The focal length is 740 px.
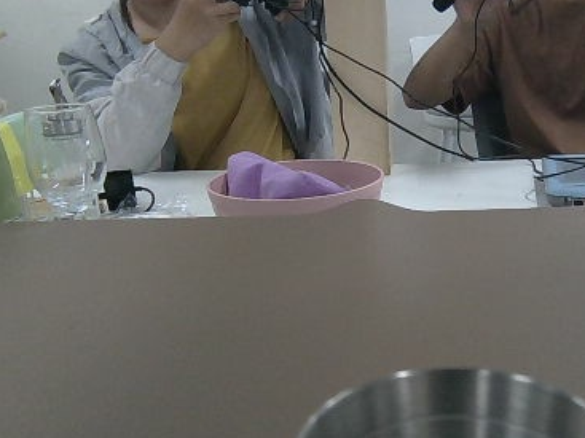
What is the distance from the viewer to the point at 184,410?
0.349 meters

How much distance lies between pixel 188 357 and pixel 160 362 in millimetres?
15

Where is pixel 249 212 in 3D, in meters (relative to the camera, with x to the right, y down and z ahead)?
(-0.042, -0.006, 0.738)

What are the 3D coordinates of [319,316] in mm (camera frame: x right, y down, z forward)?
(16, 58, 439)

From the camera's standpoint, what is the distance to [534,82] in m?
1.516

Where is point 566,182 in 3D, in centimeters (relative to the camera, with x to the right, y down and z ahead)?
(38.0, -5.2, 99.9)

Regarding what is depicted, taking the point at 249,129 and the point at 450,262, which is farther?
the point at 249,129

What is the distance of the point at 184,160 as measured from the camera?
61.46 inches

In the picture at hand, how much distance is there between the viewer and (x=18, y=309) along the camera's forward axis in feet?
1.618

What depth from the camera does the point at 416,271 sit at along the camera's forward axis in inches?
19.61

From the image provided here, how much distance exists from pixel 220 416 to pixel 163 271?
0.218m

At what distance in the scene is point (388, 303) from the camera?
44.8 centimetres

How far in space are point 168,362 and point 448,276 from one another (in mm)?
193

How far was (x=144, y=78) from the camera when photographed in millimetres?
1304

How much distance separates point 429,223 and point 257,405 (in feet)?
0.979

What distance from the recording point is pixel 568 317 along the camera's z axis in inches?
16.00

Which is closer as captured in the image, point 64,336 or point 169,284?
point 64,336

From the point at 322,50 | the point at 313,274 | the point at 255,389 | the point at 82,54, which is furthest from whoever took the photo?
the point at 82,54

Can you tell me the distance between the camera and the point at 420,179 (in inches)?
46.45

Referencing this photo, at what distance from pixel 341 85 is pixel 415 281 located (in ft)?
2.517

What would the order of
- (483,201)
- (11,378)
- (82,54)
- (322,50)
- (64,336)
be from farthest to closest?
(82,54)
(322,50)
(483,201)
(64,336)
(11,378)

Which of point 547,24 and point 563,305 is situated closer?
point 563,305

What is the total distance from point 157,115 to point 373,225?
2.679ft
